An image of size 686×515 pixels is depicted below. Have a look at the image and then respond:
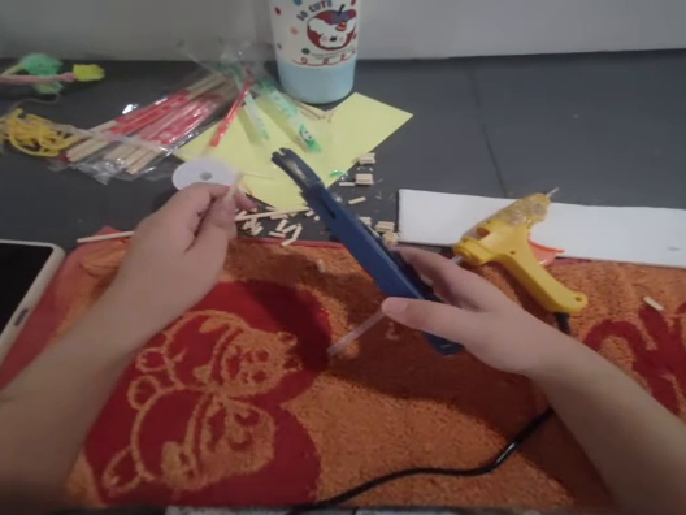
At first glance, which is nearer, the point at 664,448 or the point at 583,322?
the point at 664,448

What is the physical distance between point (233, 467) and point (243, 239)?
213mm

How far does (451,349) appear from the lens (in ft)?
0.752

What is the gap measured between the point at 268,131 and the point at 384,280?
0.260 meters

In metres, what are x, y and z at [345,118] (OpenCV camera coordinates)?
(0.002, -0.193, 0.423)

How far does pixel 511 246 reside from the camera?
1.075ft

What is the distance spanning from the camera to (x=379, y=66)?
0.480 meters

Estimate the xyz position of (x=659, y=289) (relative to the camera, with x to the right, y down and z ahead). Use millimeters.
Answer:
(253, 33, 337)

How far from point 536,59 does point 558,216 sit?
30.6 cm

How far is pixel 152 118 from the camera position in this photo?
0.403m

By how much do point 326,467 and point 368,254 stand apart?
0.183 m

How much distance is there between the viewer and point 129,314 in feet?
0.749

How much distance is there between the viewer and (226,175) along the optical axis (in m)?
0.333

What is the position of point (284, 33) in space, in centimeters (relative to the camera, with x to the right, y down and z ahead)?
(-5.1, -25.8, 34.7)

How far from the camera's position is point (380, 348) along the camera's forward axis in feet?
1.001

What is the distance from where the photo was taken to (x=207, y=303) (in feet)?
1.054

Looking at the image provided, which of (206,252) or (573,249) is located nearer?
(206,252)

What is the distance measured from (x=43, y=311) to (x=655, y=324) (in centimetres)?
46.8

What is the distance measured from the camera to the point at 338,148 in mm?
400

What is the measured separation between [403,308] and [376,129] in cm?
28.7
